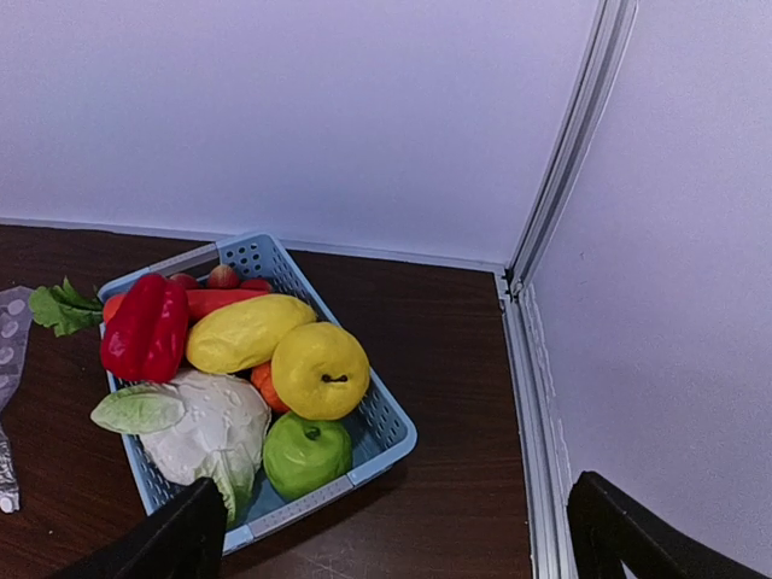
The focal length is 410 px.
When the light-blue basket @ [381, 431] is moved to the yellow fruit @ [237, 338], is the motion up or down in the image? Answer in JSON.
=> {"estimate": "up"}
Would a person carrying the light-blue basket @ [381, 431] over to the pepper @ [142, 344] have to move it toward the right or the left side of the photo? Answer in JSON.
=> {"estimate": "left"}
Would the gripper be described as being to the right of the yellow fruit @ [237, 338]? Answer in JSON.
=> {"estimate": true}
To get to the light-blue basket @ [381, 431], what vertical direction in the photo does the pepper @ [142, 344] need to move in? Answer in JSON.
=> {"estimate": "down"}
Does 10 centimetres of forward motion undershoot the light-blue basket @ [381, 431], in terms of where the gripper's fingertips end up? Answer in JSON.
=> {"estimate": true}
